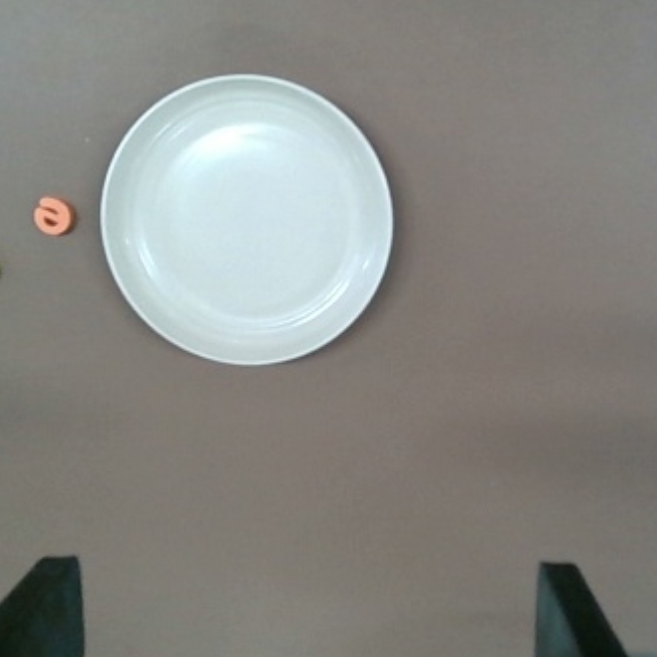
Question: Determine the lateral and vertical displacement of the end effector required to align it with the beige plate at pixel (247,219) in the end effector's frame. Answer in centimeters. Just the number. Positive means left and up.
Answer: [+7.1, +7.0]

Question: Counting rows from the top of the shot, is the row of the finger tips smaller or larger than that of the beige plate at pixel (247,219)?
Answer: larger

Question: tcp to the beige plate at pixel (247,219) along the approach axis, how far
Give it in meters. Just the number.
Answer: 0.399

